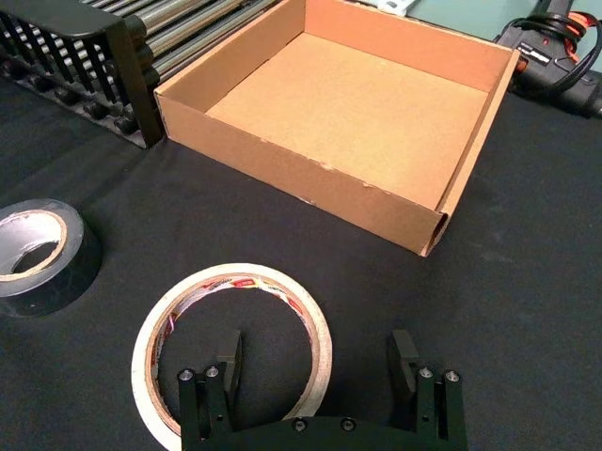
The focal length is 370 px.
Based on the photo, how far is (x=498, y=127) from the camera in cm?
29.2

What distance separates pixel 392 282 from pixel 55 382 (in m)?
0.17

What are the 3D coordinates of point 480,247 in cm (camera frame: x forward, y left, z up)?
(22.2, -10.7, -1.0)

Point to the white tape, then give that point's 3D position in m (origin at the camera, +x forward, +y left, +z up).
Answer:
[322,353], at (0.175, -0.009, -0.058)

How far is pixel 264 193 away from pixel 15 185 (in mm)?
163

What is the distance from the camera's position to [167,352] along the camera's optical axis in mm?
180

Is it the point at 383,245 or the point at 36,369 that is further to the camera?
the point at 383,245

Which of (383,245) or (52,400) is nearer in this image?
(52,400)

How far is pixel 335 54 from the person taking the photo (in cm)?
34.7

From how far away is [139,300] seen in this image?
19.4 cm

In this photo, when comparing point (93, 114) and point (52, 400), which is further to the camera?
point (93, 114)

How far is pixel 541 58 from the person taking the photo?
29.6cm

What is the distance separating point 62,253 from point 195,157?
10.9cm

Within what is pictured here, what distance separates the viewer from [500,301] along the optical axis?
202 millimetres

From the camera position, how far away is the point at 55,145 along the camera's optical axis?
10.36 inches

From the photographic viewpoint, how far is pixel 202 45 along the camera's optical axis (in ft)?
0.88

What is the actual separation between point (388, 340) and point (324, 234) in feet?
0.24

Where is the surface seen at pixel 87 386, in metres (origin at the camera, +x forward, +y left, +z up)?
(0.168, 0.099, -0.071)
